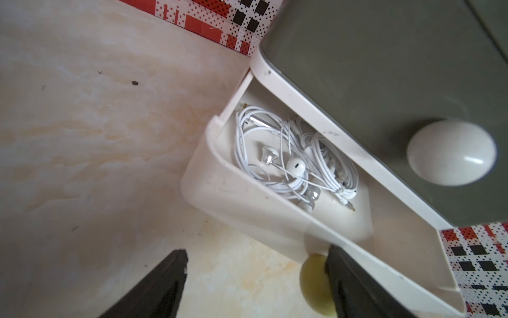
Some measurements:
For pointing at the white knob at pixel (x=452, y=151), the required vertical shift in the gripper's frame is up.
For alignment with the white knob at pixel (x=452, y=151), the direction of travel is right.
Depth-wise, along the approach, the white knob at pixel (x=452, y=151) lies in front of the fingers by 8 mm.
